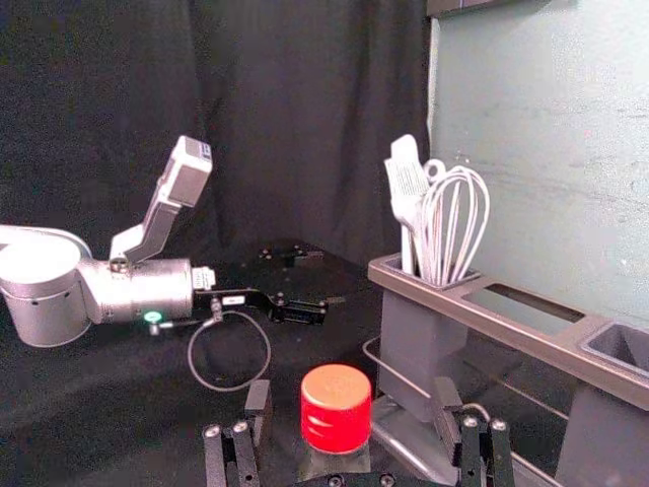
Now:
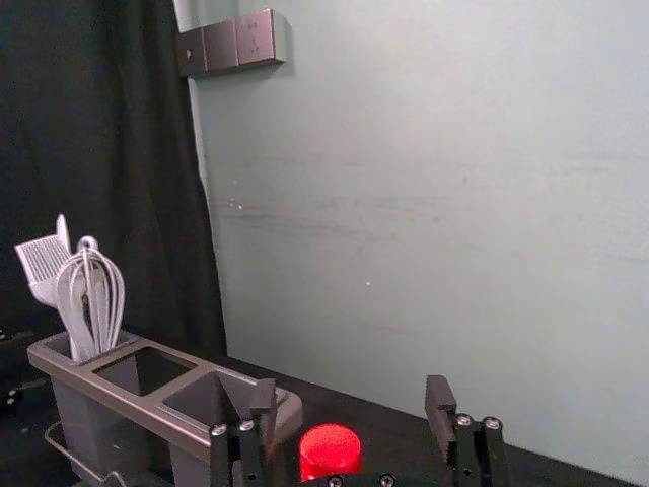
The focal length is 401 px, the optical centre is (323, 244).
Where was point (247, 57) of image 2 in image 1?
out of view
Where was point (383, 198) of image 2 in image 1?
out of view
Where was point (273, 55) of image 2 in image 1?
out of view
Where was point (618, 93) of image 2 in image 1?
out of view
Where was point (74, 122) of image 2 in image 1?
[324, 63]
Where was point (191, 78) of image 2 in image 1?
[435, 18]
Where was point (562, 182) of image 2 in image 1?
out of view
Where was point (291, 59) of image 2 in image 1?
out of view
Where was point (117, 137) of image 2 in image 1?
[357, 80]
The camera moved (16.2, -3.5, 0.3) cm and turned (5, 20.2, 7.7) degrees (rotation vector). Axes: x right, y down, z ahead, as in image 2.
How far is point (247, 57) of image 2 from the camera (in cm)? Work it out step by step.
In image 1: out of view, so can't triangulate
Depth: about 76.1 cm
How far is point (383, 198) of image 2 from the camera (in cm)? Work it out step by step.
In image 1: out of view, so can't triangulate
Depth: about 73.5 cm
